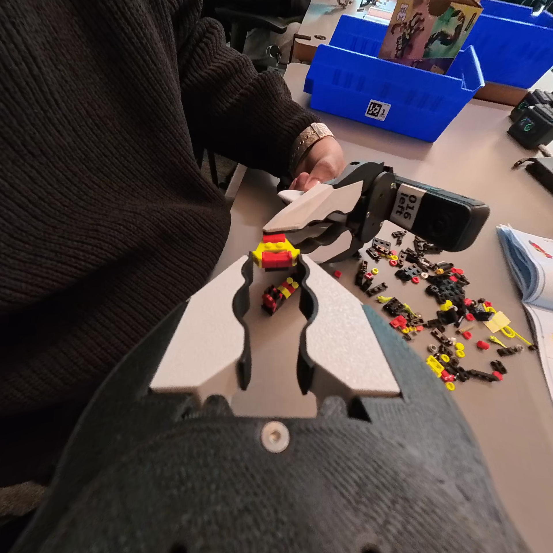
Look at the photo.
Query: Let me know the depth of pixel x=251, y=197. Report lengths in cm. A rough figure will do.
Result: 34cm, roughly.
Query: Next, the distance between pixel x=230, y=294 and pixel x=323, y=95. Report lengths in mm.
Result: Around 529mm.
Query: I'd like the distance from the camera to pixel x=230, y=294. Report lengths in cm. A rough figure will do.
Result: Maybe 10cm.
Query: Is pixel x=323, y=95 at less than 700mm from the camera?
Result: Yes.
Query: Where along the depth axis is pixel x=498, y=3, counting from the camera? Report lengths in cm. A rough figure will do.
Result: Roughly 60cm from the viewpoint.
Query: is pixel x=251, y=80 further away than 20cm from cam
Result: Yes.
